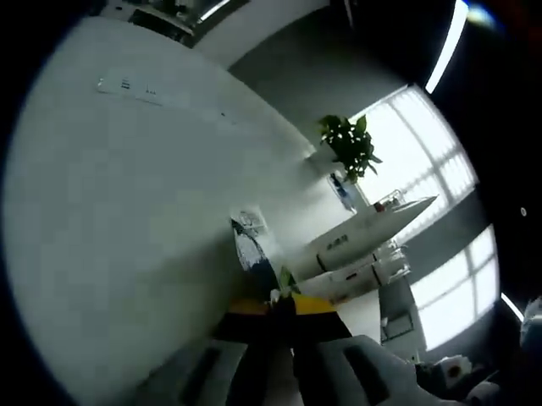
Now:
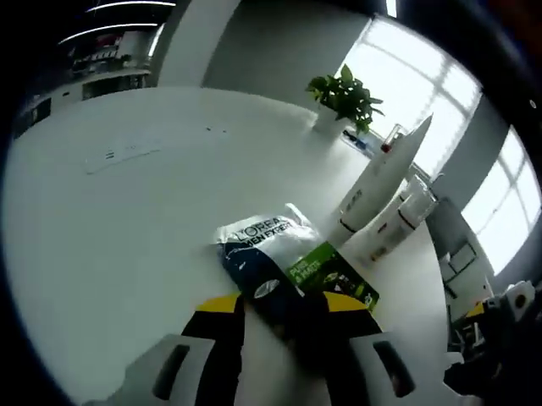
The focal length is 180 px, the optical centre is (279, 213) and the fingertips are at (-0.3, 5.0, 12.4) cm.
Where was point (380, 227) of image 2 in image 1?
[349, 275]
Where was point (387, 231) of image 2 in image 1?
[356, 280]
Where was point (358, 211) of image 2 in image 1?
[337, 254]
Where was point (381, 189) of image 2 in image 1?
[365, 242]
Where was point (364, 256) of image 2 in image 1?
[324, 297]
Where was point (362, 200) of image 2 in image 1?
[345, 246]
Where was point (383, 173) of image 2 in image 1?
[372, 229]
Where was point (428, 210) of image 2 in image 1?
[399, 274]
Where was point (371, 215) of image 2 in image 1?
[346, 262]
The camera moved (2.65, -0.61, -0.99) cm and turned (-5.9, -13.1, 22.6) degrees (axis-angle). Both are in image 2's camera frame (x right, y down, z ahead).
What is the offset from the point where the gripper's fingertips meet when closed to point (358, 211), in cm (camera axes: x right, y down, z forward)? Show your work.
In image 1: (337, 254)
Lens distortion: small
Without the rotation = (337, 254) rotated by (5.9, 13.1, -22.6) degrees = (394, 202)
Shift in x = 394 - 358 = 36 px
Pixels from centre = 394 - 279 = 115 px
Depth = (focal length · move right - pixels from centre · move ahead) / shift = (180 · 2.65 - 115 · (-0.99)) / 36 = (477 - (-113.85)) / 36 = 590.85 / 36 = 16.4 cm
Right of the camera ≈ 7.8 cm
Down from the camera ≈ -0.1 cm
From the fingertips = (right, down, depth) - fingertips = (7.8, -0.1, 16.4) - (-0.3, 5.0, 12.4) = (8.1, -5.1, 4.0) cm
Between the fingers? no
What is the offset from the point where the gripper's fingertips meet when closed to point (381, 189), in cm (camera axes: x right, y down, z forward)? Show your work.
In image 1: (365, 242)
Lens distortion: noticeable, but triangulation still works here
Without the rotation = (365, 242) rotated by (5.9, 13.1, -22.6) degrees = (423, 177)
Shift in x = 423 - 381 = 42 px
Pixels from centre = 423 - 279 = 144 px
Depth = (focal length · move right - pixels from centre · move ahead) / shift = (180 · 2.65 - 144 · (-0.99)) / 42 = (477 - (-142.56)) / 42 = 619.56 / 42 = 14.8 cm
Right of the camera ≈ 9.6 cm
Down from the camera ≈ -2.2 cm
From the fingertips = (right, down, depth) - fingertips = (9.6, -2.2, 14.8) - (-0.3, 5.0, 12.4) = (9.9, -7.2, 2.4) cm
Between the fingers? no
